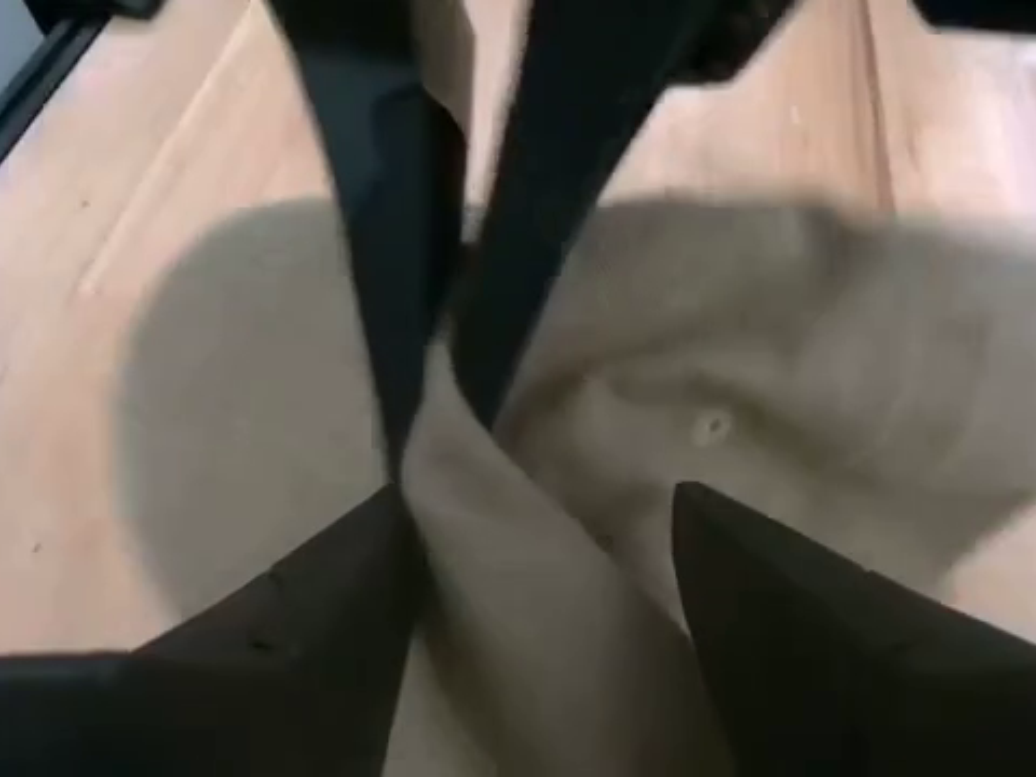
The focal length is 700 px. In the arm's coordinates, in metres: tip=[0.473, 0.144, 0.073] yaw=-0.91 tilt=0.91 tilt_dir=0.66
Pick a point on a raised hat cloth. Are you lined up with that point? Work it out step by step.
Raised hat cloth: at (514, 626)
Going straight down, the gripper lands at: (528, 631)
Offset right in the image ≈ -0.007 m
Offset up in the image ≈ -0.020 m
Image right, in the arm's axes = (cos(yaw), sin(yaw)) = (cos(-0.91), sin(-0.91)) = (0.614, -0.790)
Image up, in the arm's axes = (-sin(yaw), cos(yaw)) = (0.790, 0.614)
Move = offset right × image right + offset up × image up = -0.007 × (0.614, -0.790) + (-0.020) × (0.790, 0.614) = (-0.020, -0.007) m
Target = tip + move = (0.473, 0.144) + (-0.020, -0.007) = (0.453, 0.137) m
Distance to move = √((-0.020)² + (-0.007)²) = 0.021 m
Lined up (within 0.02 m)? 0.021 ≥ 0.02, so no
